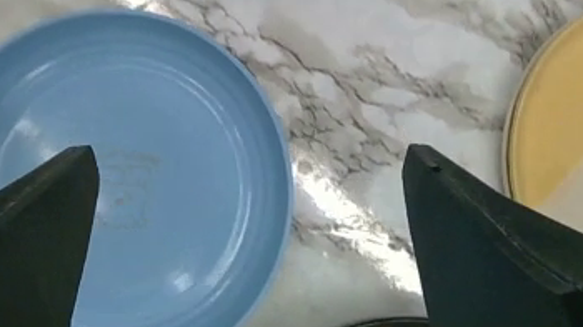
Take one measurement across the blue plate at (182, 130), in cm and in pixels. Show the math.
True size ≈ 19.5 cm
Edges: (2, 47), (239, 320)
Apparent size = √((239 − 2)² + (320 − 47)²) = 362 px
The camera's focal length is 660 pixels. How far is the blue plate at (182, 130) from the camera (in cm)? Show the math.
Distance = focal length × true size / apparent size = 660 × 19.5 / 362 = 35.6 cm
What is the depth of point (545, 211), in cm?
39.3
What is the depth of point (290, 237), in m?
0.392
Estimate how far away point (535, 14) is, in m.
0.422
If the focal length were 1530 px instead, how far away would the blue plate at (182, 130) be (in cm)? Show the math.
Distance = focal length × true size / apparent size = 1530 × 19.5 / 362 = 82.4 cm
